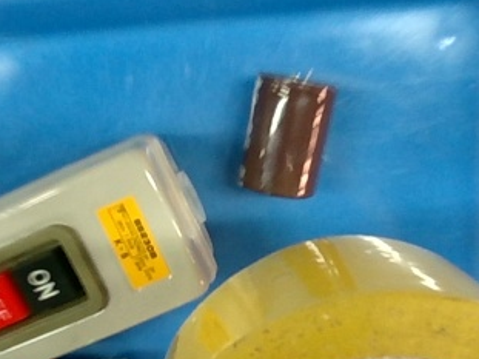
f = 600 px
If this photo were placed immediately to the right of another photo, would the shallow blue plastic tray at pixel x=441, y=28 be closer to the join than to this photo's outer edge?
no

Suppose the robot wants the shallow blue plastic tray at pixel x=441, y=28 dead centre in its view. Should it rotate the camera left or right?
right

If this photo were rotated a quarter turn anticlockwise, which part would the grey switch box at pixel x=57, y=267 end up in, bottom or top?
bottom

